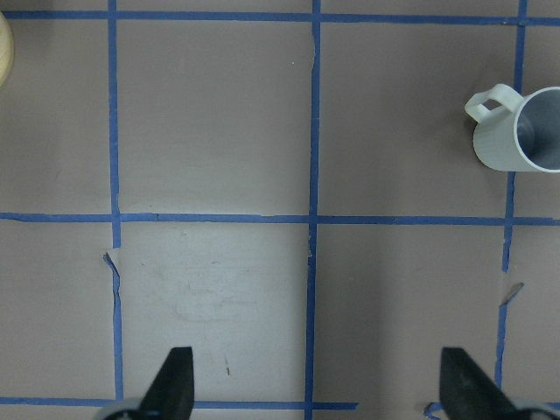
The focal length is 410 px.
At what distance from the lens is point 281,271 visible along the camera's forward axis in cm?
50.3

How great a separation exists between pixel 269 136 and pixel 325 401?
1.120 feet

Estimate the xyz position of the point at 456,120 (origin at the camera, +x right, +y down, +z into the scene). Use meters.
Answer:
(0.209, -0.110, 0.488)

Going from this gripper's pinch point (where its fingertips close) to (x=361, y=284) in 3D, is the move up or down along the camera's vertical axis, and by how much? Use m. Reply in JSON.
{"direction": "down", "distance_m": 0.034}

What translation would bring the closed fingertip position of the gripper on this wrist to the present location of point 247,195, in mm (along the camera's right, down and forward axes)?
(-55, -77, 335)

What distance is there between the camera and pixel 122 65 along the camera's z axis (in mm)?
481

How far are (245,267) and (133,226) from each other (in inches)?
5.76

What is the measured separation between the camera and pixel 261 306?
50.7cm

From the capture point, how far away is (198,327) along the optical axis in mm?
509

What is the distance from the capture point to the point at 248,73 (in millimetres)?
482

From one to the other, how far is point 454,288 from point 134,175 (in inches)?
16.47

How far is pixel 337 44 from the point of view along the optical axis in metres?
0.48

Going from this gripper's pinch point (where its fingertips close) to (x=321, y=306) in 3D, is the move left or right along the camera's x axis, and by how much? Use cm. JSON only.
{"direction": "right", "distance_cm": 3.7}

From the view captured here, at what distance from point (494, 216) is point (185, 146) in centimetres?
38.7

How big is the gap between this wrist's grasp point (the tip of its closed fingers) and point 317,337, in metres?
0.36

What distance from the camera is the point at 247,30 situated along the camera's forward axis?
478mm

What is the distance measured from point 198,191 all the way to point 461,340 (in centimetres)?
37.9

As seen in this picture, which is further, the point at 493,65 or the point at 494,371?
the point at 494,371

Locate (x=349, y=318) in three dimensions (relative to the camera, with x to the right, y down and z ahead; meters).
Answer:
(0.084, 0.133, 0.508)

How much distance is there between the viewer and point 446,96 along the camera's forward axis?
1.594 feet

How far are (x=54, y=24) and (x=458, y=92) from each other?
0.48 meters

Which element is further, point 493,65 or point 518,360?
point 518,360

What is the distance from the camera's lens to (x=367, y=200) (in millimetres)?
496

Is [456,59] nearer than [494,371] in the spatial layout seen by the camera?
Yes

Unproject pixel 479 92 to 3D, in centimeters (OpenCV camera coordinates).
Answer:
(23.6, -14.3, 48.6)
